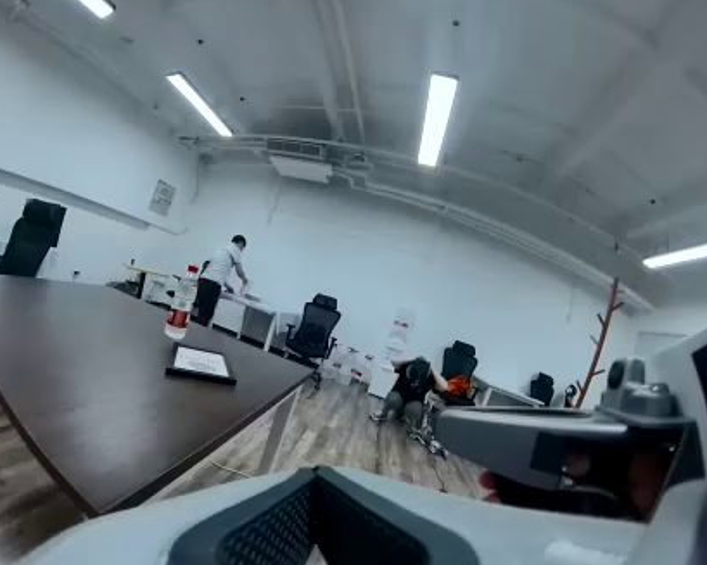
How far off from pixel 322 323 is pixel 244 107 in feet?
11.008

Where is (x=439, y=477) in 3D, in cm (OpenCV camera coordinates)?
(75.9, 153.4, 171.2)

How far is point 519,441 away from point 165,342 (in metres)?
0.776

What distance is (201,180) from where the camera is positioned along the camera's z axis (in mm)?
4623

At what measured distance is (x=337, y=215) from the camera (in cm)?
421.0

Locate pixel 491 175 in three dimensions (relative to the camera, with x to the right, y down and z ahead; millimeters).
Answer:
(2014, -1607, 3657)

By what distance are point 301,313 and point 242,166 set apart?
10.058 ft

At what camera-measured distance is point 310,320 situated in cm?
336.0

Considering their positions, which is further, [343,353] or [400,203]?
[400,203]

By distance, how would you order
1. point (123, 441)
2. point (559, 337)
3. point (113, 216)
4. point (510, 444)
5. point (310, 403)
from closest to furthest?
point (510, 444), point (123, 441), point (310, 403), point (113, 216), point (559, 337)

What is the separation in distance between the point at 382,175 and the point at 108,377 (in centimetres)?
409.5

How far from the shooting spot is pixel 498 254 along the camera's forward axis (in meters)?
3.876

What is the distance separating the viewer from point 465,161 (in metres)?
3.597

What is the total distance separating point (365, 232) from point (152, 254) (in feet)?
12.197

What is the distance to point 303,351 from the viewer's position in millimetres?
3016

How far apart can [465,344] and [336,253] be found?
92.46 inches

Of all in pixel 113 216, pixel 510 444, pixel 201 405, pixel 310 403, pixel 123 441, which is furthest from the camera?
pixel 113 216

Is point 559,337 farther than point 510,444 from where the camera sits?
Yes

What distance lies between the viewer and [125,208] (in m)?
3.167

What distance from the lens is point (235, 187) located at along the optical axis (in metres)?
4.521

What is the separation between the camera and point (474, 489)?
1.665 m

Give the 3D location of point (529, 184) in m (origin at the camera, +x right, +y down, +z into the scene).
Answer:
(2.530, -1.491, 3.482)
